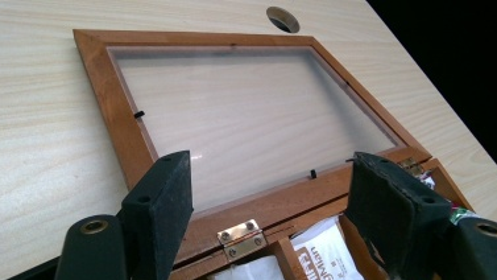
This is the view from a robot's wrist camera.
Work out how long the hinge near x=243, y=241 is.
2.3 cm

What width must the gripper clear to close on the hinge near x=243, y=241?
1.5 cm

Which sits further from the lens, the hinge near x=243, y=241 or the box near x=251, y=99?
The box

